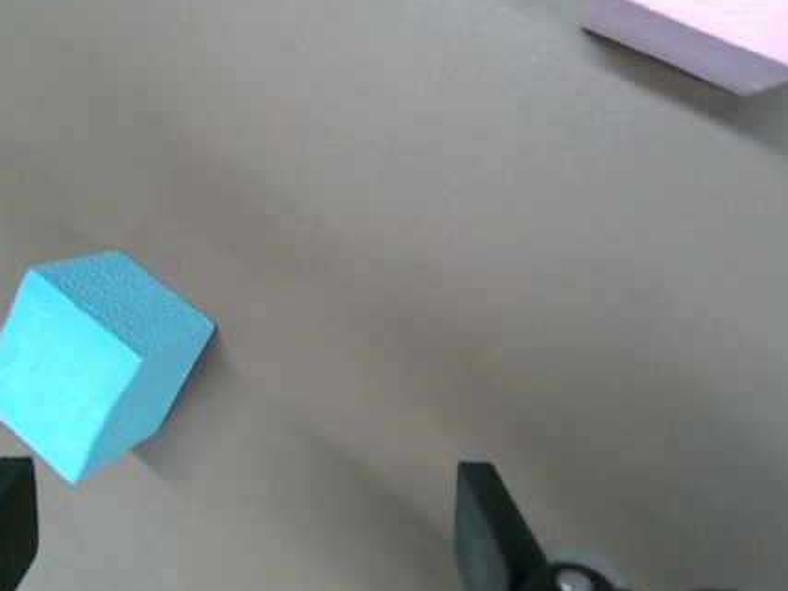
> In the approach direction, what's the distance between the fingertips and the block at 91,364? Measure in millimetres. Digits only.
107
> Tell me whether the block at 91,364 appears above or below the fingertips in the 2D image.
above
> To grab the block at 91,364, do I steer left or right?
left
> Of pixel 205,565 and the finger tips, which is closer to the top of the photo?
the finger tips
